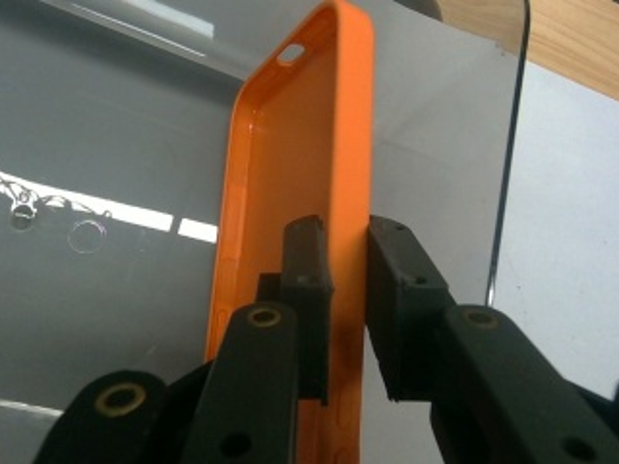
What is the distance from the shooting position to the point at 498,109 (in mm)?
218

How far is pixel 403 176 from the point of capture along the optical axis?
7.65 inches

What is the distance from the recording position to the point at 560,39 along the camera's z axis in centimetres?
27.1

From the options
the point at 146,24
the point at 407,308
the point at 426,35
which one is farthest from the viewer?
the point at 426,35

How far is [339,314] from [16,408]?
117 millimetres

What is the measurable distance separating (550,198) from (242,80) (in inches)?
6.48

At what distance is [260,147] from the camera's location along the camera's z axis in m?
0.172

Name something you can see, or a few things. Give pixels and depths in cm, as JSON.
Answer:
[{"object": "orange phone case", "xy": [312, 145], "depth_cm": 13.4}]

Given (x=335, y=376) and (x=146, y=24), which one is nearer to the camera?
(x=335, y=376)

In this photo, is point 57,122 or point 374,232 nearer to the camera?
point 374,232

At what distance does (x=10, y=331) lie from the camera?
13.8cm

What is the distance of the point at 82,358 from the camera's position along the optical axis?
143 mm

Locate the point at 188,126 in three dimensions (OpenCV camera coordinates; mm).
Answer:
(-49, -42, 168)

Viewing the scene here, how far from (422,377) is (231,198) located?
0.372ft

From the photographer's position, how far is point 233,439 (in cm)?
4.8

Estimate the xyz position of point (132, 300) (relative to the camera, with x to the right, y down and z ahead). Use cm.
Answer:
(-6.4, 2.5, 15.1)

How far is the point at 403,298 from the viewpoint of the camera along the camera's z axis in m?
0.074

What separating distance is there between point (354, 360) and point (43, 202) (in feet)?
0.413
